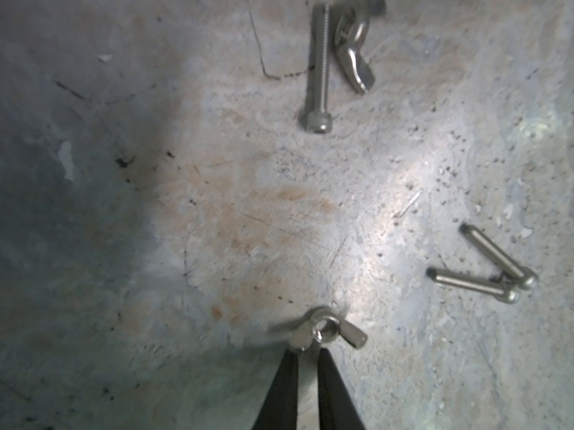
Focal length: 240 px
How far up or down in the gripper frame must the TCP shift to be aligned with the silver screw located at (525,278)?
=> 2.2 centimeters up.
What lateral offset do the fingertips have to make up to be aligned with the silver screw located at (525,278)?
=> 9.0 centimeters right.
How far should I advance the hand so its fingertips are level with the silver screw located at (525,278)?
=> 1.6 centimeters.
